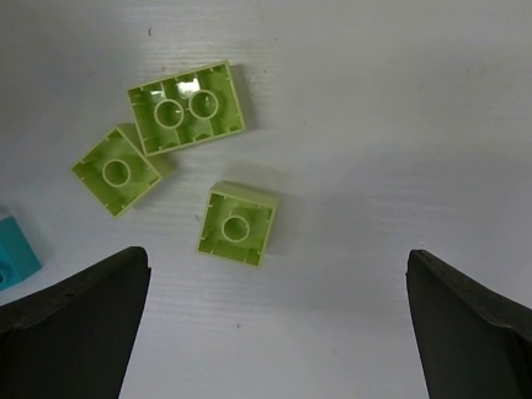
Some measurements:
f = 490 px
The lateral shift required before the jaws line up with the lime green lego seen at x=182, y=110 is 44 mm to the left.
To reach the small lime-green plastic brick seen at x=115, y=170, the hand has to go left.
In the gripper's forward direction, the gap from the tips to the small lime-green plastic brick seen at x=115, y=170 measures 72 mm.
